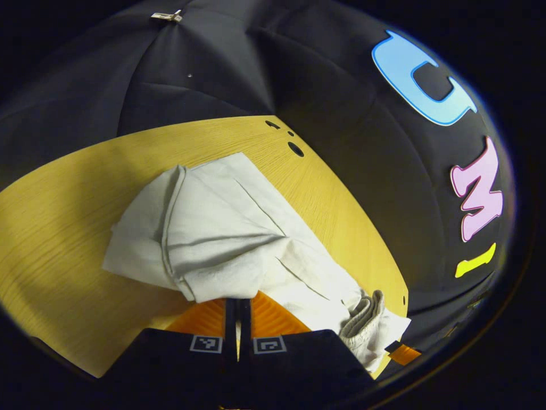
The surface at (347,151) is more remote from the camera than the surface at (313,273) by 32.8 cm.
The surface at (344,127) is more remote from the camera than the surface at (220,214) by 30.9 cm.
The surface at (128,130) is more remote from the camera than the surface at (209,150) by 13.6 cm.
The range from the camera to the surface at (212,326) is 7.1 cm.
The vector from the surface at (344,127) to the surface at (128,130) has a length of 63.1 cm.
